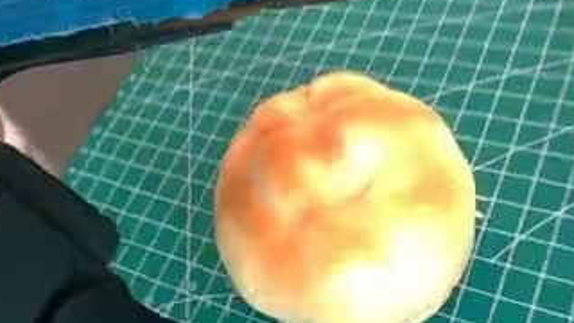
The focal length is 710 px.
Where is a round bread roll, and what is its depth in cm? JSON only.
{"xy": [348, 205], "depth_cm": 18.0}
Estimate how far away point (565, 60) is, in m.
0.232
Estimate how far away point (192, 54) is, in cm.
30.0
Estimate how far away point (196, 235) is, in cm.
24.6
